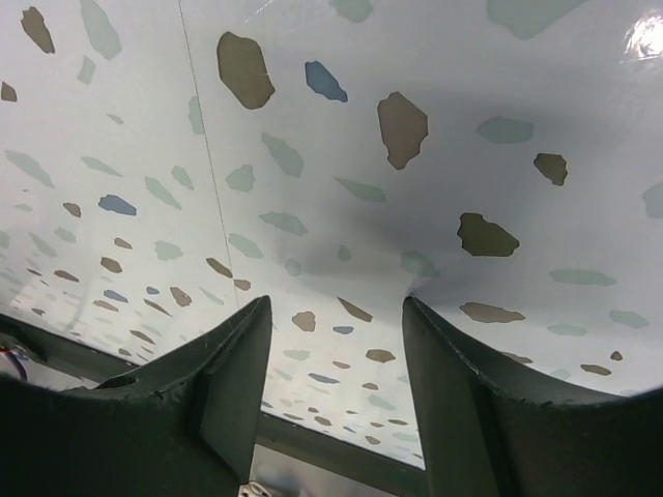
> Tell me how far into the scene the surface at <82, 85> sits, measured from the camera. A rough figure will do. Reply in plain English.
0.12m, roughly.
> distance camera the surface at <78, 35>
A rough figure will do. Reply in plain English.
That's 0.10m.
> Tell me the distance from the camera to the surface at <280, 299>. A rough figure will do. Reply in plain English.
0.18m from the camera.
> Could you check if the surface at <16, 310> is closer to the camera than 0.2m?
nope
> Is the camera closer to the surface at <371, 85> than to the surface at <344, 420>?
yep
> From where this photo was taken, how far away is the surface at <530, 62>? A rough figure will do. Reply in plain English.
The surface at <530, 62> sits about 0.08m away.
